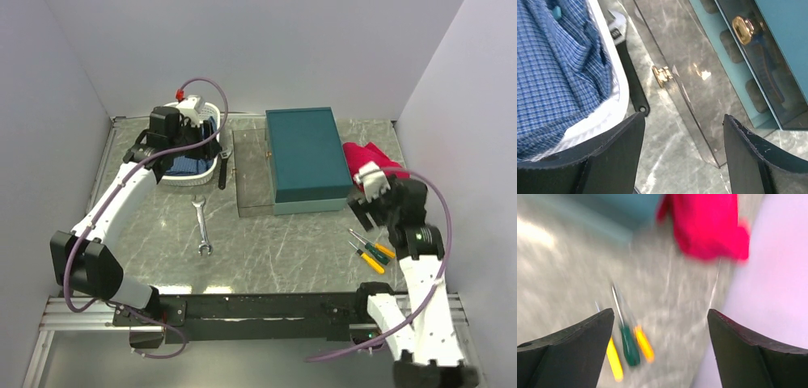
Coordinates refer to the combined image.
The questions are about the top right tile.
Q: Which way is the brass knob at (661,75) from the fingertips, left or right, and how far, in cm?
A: left: 4.5 cm
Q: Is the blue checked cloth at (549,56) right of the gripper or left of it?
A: left
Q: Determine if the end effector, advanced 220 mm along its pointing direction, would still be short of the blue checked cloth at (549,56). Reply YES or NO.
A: NO
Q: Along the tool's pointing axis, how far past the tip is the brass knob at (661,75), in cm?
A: 16.3 cm
